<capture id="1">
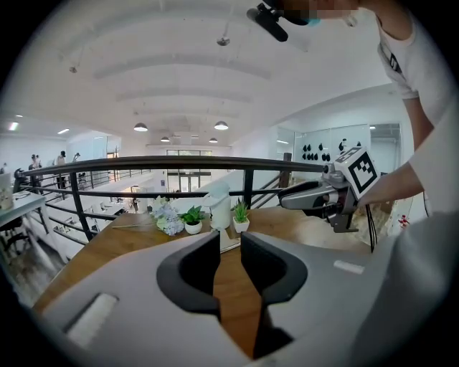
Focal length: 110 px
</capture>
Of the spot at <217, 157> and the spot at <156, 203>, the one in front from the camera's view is the spot at <156, 203>.
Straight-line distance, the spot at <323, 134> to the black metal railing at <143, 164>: 4.65m.
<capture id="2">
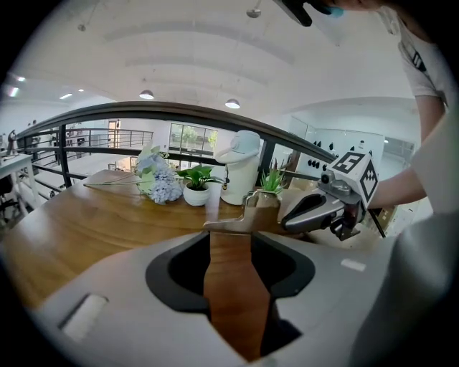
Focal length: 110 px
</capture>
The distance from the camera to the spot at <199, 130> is 4.82m.
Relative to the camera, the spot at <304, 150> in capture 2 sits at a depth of 0.60m.
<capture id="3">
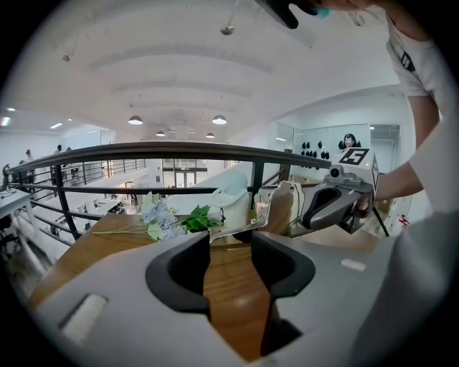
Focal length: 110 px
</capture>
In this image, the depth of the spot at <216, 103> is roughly 3.50m.
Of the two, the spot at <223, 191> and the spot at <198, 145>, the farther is the spot at <198, 145>.
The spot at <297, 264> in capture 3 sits 0.04m from the camera.
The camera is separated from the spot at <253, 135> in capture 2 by 0.24m.
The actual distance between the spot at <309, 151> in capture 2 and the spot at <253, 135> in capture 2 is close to 0.61m.
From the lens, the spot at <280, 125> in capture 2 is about 3.02m away.
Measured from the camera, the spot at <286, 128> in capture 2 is 2.83m away.
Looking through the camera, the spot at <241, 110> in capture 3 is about 3.90m away.
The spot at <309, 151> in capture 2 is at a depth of 0.62m.
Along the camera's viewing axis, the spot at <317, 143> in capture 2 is 3.25m out.
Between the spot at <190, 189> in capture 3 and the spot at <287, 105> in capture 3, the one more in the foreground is the spot at <190, 189> in capture 3.
